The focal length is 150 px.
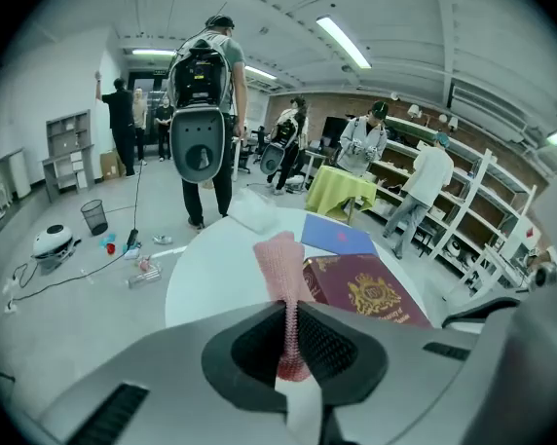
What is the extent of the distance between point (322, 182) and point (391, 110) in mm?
2791

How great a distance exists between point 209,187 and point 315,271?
2288mm

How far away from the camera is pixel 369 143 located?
136.6 centimetres

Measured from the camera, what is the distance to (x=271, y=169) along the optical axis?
210.7 centimetres

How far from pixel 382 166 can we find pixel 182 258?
3.00m

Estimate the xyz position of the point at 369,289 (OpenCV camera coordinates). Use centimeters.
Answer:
(13.0, 9.7, 17.7)

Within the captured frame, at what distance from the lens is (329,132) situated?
299.8cm

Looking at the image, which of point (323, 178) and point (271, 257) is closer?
point (271, 257)

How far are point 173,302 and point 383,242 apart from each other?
2288mm

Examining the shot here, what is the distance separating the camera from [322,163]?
3.39 m

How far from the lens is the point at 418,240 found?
186.3 cm

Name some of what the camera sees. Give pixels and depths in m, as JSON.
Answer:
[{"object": "book", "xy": [369, 290], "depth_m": 0.175}, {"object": "cloth", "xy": [283, 263], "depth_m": 0.110}]

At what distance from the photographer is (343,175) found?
3.776 ft

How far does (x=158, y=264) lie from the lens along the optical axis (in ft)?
2.88

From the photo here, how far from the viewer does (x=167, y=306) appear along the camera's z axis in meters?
0.15

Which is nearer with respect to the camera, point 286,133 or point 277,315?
point 277,315

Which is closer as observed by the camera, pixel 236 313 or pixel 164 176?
pixel 236 313

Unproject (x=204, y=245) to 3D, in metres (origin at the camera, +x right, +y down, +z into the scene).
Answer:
(-0.135, 0.042, 0.254)
